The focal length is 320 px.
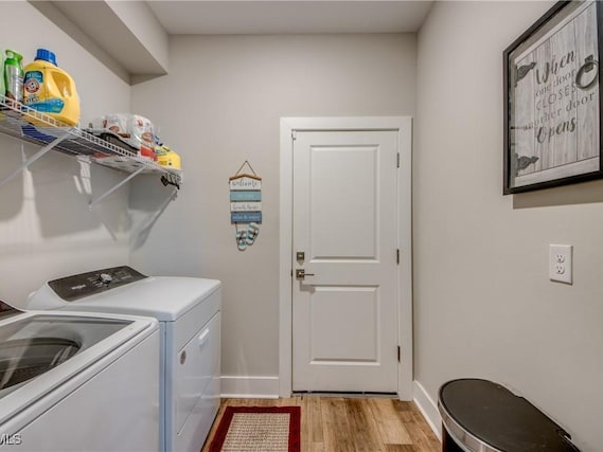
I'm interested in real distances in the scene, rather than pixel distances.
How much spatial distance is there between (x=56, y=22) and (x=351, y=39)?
1792 millimetres

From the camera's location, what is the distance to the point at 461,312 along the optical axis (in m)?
1.66

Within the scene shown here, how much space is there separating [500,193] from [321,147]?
4.07 feet

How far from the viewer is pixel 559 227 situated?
1.05 m

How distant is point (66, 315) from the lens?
1.15 m

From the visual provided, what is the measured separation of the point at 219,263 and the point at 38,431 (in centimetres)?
165

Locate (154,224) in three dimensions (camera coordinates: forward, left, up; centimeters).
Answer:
(227, 109, 1)

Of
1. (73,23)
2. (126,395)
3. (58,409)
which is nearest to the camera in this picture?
(58,409)

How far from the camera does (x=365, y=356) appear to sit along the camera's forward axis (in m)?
2.31

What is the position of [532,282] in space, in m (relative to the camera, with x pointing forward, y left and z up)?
(1.17, -0.82, -0.20)

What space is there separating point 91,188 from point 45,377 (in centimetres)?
139

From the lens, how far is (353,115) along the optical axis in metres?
2.29

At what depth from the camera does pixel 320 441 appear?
1827 millimetres

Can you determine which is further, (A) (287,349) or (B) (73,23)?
(A) (287,349)

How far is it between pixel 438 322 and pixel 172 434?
1.53 metres

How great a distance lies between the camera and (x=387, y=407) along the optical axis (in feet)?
7.18

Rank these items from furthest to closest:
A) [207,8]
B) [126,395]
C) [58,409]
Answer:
[207,8]
[126,395]
[58,409]

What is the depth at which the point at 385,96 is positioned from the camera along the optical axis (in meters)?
2.30

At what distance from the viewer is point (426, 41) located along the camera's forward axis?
2131 millimetres

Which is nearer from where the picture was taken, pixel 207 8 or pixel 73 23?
pixel 73 23

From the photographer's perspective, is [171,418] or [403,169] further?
[403,169]

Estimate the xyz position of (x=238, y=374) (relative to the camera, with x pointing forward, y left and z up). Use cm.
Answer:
(229, 46, -108)

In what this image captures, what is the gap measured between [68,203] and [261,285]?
50.4 inches
